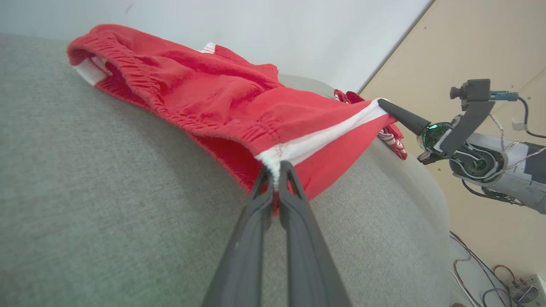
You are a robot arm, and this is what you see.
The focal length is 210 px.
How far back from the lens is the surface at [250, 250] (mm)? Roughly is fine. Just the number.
60
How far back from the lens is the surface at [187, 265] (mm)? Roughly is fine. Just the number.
94
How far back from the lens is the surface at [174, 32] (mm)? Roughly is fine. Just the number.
376
